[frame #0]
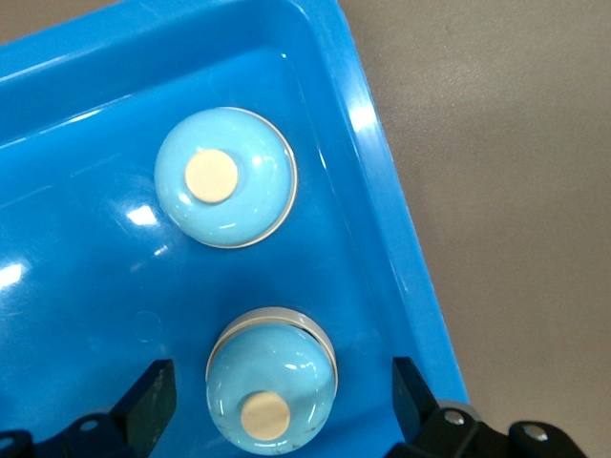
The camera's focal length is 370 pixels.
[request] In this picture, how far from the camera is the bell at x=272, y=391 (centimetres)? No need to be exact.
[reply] 15
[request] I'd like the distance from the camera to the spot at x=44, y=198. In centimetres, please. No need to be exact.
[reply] 18
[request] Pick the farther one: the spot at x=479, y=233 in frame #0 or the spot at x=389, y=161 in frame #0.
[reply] spot at x=479, y=233 in frame #0
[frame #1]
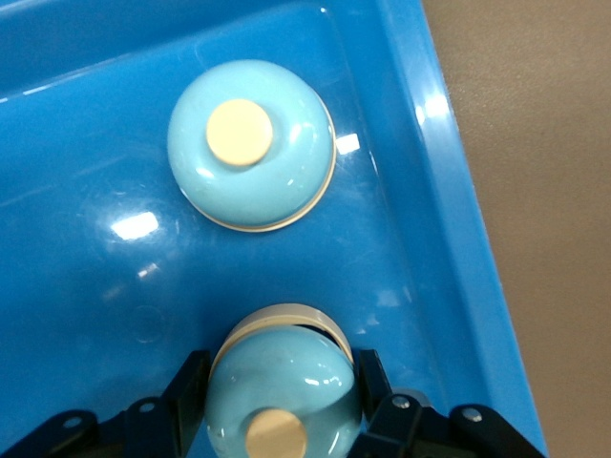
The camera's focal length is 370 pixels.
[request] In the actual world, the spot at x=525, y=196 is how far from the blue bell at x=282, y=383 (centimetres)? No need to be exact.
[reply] 12
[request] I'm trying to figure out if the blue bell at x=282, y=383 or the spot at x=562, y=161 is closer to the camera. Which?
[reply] blue bell at x=282, y=383
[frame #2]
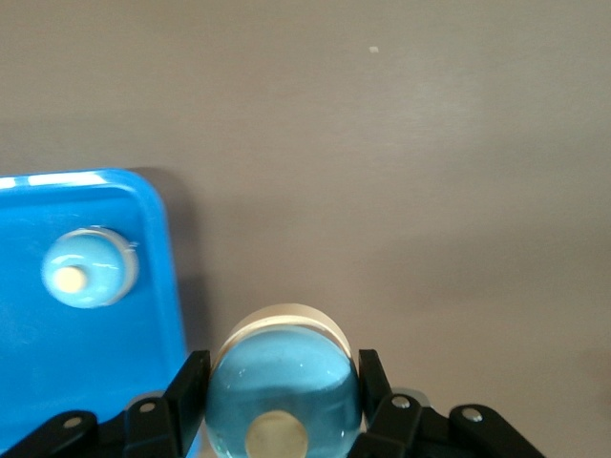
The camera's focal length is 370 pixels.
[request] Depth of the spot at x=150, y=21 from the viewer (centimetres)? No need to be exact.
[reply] 28
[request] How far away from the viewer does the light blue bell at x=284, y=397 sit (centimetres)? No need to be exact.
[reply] 12
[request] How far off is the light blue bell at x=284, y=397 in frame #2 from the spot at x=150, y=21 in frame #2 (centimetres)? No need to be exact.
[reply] 29
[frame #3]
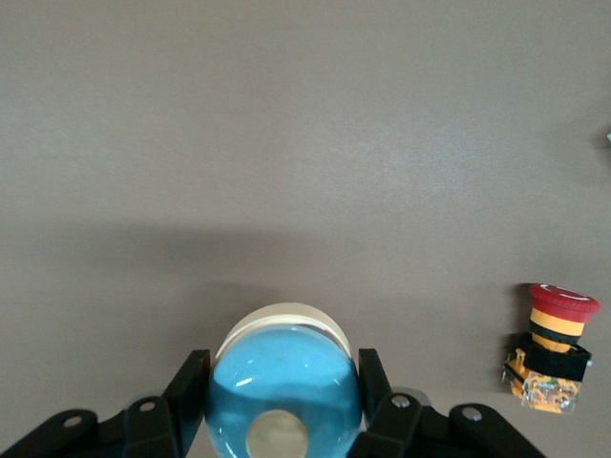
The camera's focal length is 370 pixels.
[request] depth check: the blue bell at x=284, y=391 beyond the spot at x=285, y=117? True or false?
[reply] False
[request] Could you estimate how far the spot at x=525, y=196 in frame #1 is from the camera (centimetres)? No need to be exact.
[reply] 16
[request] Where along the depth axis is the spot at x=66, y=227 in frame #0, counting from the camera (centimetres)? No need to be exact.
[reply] 18
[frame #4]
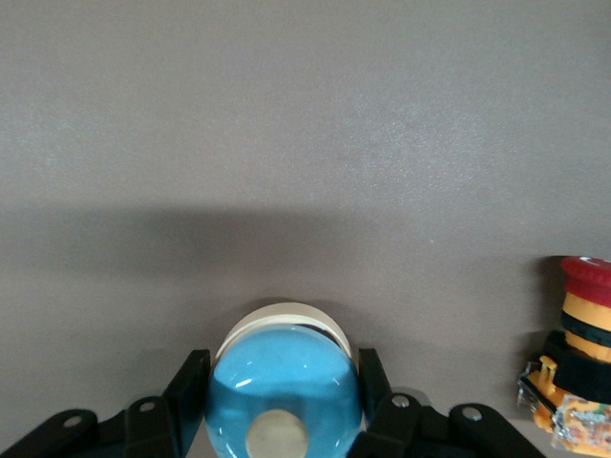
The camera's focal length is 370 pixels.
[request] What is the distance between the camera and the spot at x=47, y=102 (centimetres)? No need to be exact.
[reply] 16
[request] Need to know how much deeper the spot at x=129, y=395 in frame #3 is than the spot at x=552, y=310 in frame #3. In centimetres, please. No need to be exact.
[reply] 3
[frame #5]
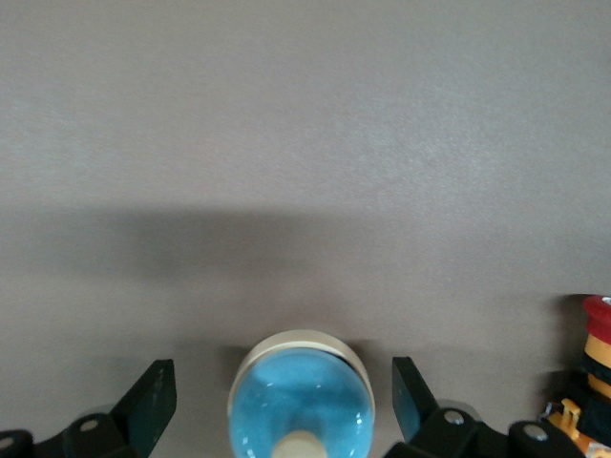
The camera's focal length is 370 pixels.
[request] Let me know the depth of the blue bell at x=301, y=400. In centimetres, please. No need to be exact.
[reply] 13
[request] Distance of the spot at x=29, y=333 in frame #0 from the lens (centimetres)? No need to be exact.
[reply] 19
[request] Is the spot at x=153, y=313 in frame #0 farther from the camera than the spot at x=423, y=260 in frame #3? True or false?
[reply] False
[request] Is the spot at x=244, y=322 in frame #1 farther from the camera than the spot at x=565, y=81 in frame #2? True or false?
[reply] False
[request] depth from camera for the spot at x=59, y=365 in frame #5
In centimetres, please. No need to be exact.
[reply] 17
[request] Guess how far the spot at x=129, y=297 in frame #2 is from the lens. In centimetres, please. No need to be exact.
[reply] 31
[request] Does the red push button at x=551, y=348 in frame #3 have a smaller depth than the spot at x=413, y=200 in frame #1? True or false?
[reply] False
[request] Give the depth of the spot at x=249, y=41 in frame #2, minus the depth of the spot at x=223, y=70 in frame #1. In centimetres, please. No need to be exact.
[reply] 16
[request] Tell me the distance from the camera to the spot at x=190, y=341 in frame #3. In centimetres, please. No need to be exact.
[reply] 26
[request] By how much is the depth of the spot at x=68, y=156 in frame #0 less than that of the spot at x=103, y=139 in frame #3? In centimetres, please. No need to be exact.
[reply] 7
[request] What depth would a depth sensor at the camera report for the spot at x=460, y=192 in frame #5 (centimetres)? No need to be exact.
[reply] 16
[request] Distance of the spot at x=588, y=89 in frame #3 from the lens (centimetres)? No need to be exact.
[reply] 24
